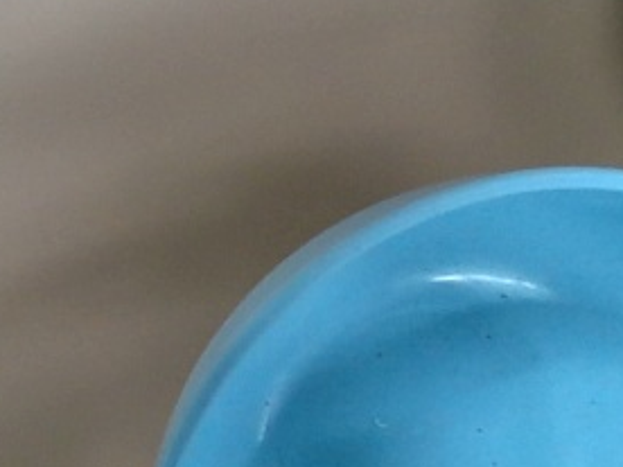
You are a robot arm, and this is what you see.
lens-to-spot at pixel (450, 325) distance: 7 inches
the spot at pixel (159, 436)/the spot at pixel (64, 77) farther from lens: The spot at pixel (159, 436)
the spot at pixel (588, 265) distance to camera: 7 inches
